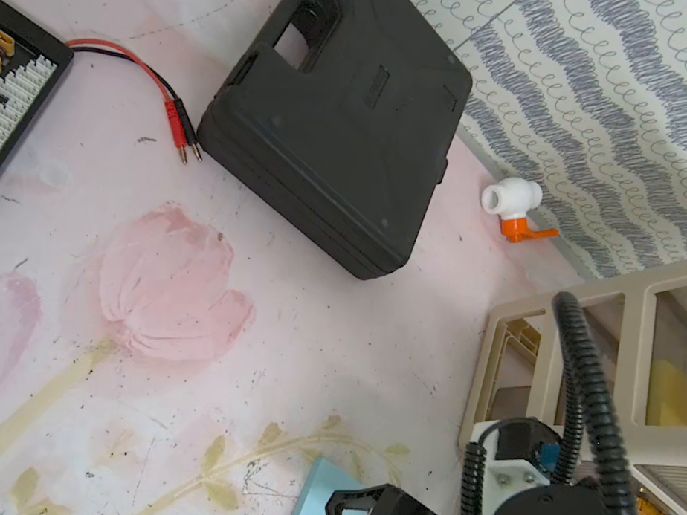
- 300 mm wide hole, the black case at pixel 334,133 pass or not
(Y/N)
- Y
